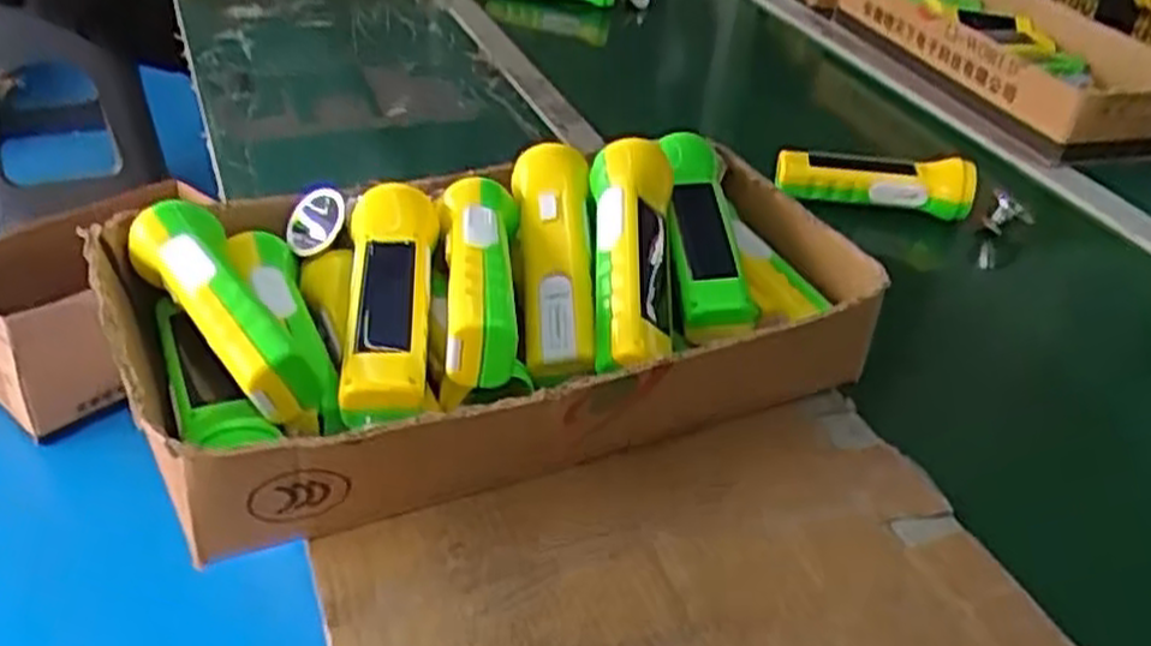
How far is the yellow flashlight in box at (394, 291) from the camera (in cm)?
52.7
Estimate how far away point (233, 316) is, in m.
0.481
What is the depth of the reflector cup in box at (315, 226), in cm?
59.6
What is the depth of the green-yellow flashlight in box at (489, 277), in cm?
54.6
